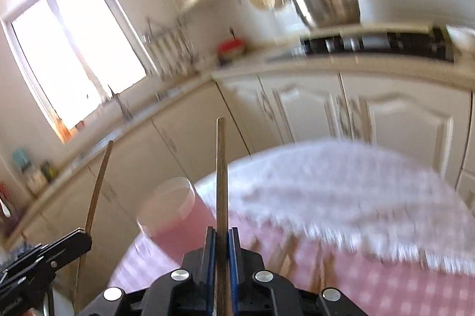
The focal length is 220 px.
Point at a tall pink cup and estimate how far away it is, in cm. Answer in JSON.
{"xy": [176, 202], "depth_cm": 27.0}
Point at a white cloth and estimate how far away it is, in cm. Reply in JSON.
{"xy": [356, 197], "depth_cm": 25.1}
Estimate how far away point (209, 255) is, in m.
0.100
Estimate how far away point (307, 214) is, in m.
0.273
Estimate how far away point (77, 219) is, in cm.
104.5
